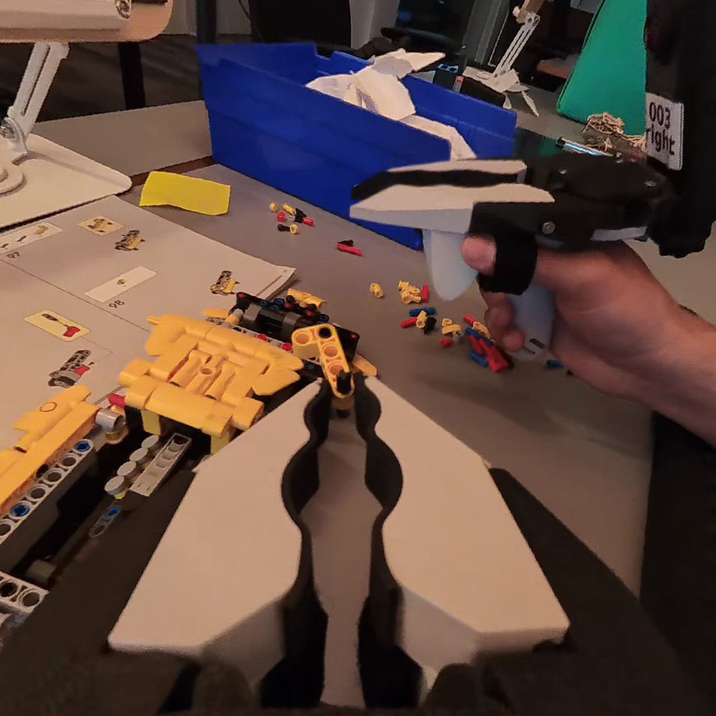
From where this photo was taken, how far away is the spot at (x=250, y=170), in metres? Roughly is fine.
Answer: Estimated at 0.54 metres.
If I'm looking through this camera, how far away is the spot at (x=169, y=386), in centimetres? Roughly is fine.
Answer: I'd estimate 18 centimetres.
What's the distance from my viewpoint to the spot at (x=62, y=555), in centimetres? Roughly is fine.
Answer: It's roughly 17 centimetres from the lens.
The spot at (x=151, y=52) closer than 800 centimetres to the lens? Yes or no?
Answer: Yes.
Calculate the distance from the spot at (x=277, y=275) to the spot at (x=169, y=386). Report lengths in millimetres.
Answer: Close to 221 millimetres.
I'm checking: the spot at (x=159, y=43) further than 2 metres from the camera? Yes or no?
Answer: Yes.
